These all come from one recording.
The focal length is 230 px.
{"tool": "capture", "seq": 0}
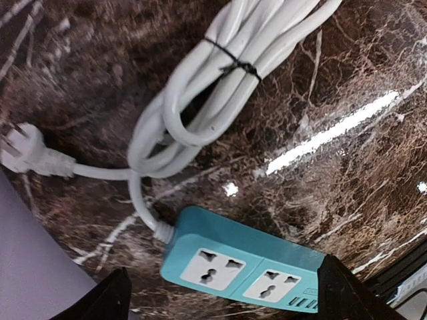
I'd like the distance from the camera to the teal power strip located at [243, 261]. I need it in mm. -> 134 mm.
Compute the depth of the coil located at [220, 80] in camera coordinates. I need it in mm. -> 99 mm.
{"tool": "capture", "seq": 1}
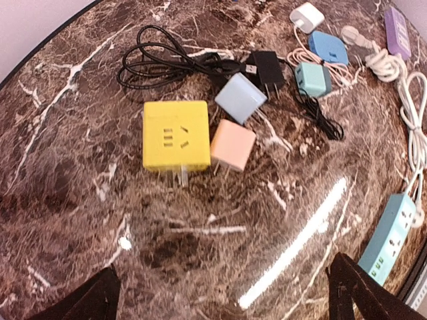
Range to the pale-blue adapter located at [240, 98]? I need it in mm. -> 237 mm.
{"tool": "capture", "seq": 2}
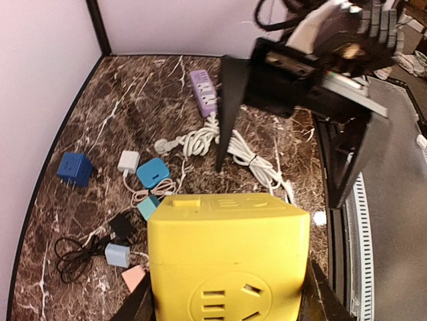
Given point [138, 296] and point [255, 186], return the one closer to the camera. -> Point [138, 296].
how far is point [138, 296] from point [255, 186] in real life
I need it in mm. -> 445 mm.
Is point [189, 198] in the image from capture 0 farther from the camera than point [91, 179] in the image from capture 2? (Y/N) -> N.
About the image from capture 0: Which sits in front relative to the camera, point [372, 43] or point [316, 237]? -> Point [372, 43].
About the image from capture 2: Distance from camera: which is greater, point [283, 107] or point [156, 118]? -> Point [156, 118].
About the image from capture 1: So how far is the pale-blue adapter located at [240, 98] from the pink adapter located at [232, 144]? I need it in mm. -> 50 mm.
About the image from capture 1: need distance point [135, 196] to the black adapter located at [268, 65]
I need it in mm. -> 220 mm.
